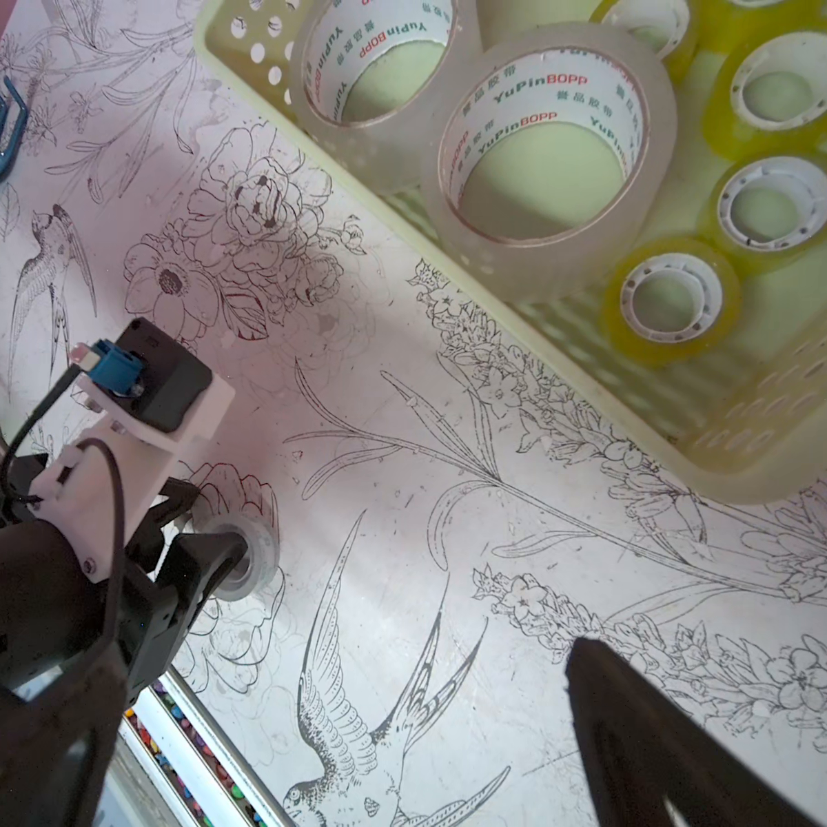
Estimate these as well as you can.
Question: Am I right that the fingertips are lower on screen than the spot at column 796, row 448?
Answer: Yes

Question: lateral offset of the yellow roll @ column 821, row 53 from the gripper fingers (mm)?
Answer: 187 mm to the right

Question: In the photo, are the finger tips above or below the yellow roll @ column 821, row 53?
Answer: Below

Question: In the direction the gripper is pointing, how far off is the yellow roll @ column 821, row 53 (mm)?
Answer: Roughly 162 mm

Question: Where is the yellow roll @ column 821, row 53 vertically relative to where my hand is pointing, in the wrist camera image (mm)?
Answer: 122 mm up

